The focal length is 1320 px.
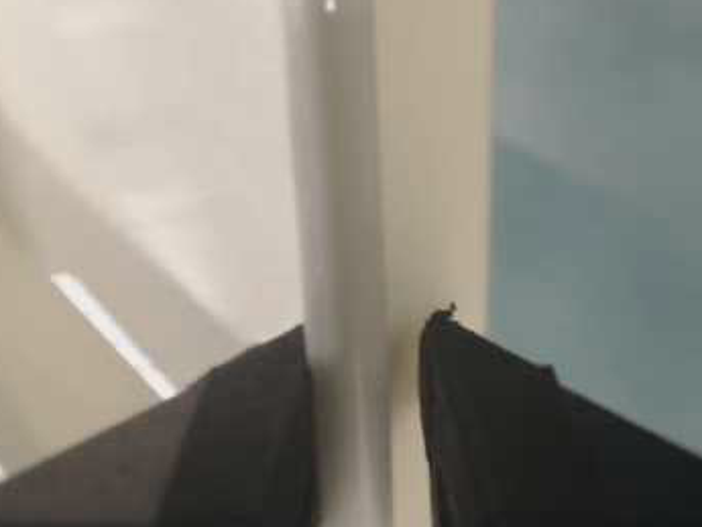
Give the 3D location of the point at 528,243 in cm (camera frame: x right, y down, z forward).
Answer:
(9.1, -1.0, 68.5)

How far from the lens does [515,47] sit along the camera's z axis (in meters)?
0.636

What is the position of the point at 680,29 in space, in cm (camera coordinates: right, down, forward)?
(12.9, -9.2, 52.7)

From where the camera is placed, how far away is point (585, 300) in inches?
25.92

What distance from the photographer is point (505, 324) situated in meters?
0.729

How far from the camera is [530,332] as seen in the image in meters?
0.711

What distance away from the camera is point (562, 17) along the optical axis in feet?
1.958

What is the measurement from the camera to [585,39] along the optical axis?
58.9 cm

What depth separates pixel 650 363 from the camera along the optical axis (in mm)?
628

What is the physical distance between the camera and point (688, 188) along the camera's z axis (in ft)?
1.844

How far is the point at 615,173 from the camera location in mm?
603

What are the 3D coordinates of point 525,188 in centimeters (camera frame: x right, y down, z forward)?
(8.8, -3.8, 67.0)
